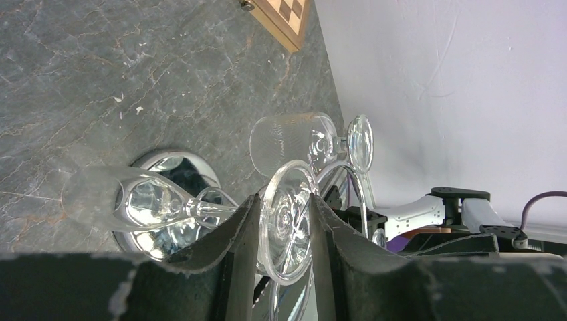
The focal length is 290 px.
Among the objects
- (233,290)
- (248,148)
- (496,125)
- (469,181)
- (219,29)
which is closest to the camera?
(233,290)

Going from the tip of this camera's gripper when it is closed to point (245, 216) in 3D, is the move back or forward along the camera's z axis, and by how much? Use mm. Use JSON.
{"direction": "back", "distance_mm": 42}

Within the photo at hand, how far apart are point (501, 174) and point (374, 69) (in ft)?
1.380

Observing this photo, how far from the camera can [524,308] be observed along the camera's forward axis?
0.099 ft

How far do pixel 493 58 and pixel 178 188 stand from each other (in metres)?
0.660

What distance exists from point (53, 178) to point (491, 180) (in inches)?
35.19

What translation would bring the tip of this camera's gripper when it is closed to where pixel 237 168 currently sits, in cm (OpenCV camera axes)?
(-8.0, -0.7, 31.7)

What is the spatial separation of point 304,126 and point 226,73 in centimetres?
21.8

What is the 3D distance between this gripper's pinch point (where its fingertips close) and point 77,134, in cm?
25.3

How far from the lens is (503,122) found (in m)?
0.657

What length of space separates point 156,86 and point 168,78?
0.83 inches

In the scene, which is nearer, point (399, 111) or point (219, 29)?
point (219, 29)

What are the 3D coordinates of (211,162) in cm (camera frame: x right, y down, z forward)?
(-11.3, 0.0, 42.6)

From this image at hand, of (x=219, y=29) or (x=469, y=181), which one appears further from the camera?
(x=469, y=181)

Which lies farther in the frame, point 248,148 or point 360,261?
point 248,148

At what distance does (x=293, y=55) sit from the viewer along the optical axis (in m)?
0.592

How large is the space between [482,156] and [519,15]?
0.326 metres

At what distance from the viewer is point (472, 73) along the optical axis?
2.071ft

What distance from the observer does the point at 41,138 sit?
26.2cm

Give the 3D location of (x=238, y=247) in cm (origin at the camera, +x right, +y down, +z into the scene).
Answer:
(-1.4, 2.4, 8.1)

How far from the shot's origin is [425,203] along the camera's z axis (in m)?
0.680

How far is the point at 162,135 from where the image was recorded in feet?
1.180

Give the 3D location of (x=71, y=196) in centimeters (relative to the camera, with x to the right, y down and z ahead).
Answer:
(-21.4, 3.4, 28.2)

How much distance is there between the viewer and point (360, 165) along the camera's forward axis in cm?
26.5

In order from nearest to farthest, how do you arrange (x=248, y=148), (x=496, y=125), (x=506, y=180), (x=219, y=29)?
(x=219, y=29) < (x=248, y=148) < (x=496, y=125) < (x=506, y=180)

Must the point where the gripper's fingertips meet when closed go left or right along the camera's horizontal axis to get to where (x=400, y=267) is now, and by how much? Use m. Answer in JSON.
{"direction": "right", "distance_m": 0.017}

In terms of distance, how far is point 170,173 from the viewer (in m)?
0.356
